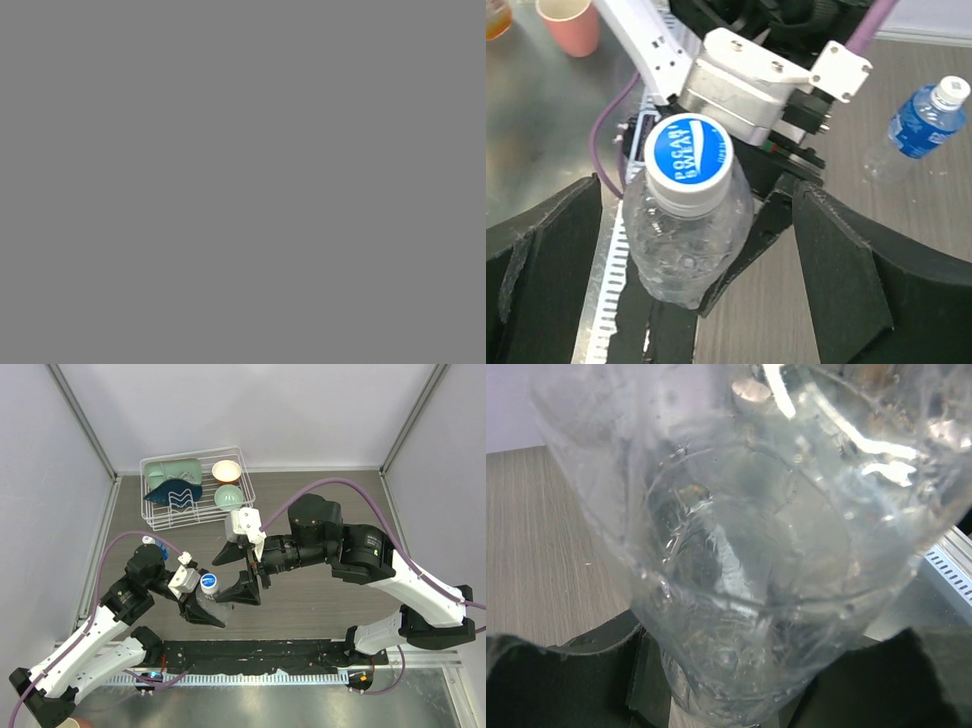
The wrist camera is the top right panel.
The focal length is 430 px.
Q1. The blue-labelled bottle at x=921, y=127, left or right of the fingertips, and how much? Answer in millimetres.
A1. My estimate is 245 millimetres right.

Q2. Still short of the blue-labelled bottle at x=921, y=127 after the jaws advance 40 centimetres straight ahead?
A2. No.

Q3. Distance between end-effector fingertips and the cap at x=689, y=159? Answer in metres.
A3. I estimate 0.014 metres.

